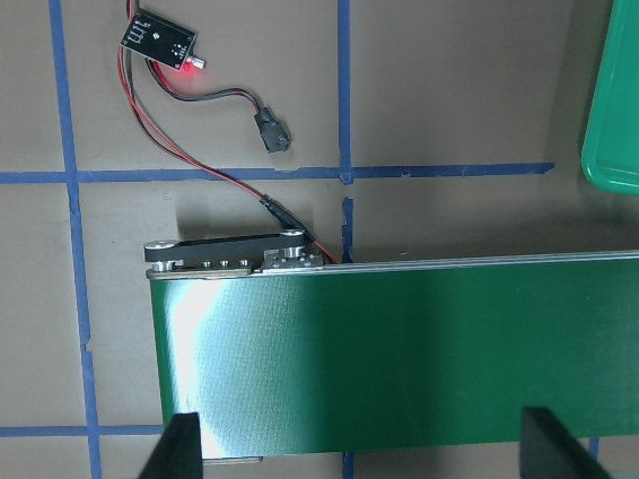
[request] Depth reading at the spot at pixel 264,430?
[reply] approx. 41.9 cm
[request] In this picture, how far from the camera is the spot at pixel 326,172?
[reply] approx. 45.9 cm
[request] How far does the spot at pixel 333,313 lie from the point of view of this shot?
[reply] approx. 40.5 cm
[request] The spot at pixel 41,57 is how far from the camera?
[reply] approx. 43.6 cm
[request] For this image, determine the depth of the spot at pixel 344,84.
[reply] approx. 44.7 cm
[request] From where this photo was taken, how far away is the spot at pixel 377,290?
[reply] approx. 40.3 cm
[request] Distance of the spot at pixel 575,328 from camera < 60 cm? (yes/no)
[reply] yes
